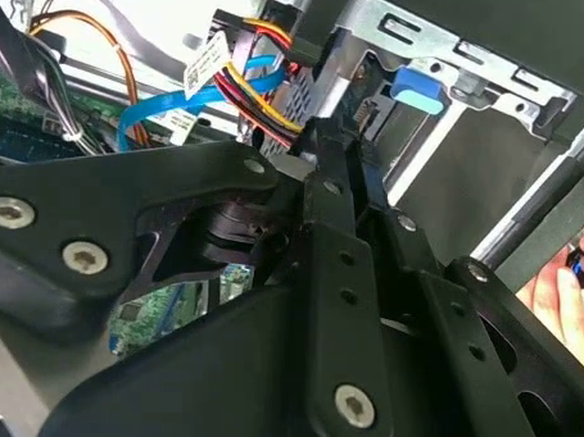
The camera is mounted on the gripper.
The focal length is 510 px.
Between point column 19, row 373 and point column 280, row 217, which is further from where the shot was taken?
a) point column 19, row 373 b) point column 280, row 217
b
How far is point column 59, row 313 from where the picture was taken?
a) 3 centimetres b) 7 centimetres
b
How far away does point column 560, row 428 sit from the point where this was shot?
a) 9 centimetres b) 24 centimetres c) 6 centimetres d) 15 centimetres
a
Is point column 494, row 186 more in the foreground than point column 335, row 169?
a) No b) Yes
a
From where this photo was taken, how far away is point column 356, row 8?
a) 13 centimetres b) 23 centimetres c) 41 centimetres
a
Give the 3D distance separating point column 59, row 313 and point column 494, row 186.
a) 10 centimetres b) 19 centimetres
b
